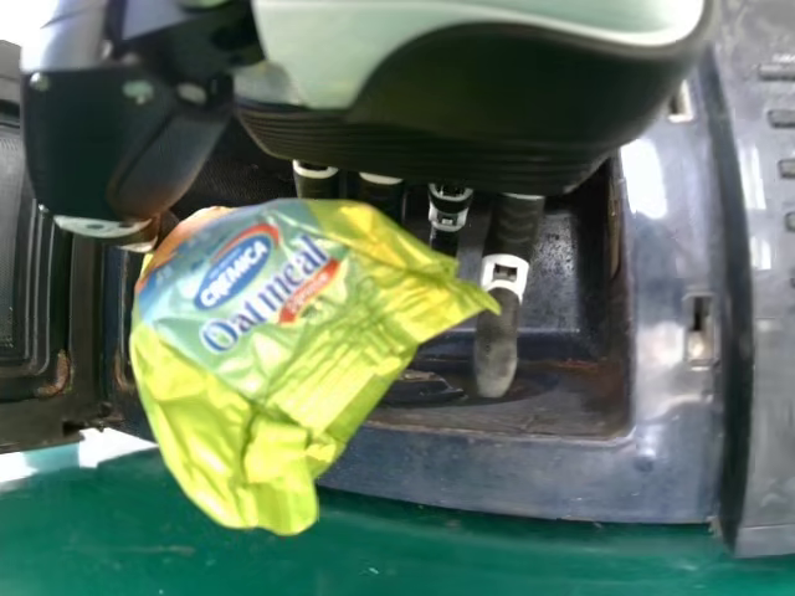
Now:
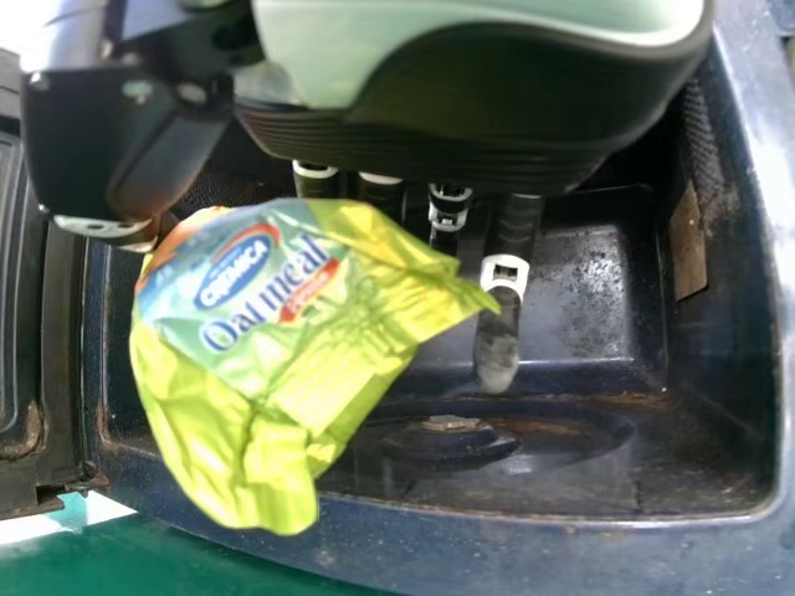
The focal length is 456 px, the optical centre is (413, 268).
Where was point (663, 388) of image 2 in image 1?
[604, 357]
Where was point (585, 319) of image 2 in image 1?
[538, 293]
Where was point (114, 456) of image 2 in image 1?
[130, 395]
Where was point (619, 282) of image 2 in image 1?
[570, 261]
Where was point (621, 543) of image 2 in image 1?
[510, 453]
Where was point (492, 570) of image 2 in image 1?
[417, 470]
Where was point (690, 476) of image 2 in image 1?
[576, 413]
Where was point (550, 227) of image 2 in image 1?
hidden
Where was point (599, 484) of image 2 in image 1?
[504, 415]
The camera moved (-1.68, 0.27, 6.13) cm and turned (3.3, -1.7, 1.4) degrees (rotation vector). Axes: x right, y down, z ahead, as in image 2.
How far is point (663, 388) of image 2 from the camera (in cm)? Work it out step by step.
Same point in image 1: (604, 357)
Lens distortion: too large to triangulate
Depth ≈ 38.5 cm
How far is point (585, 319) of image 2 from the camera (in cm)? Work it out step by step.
Same point in image 1: (538, 293)
Lens distortion: too large to triangulate
Depth ≈ 47.3 cm
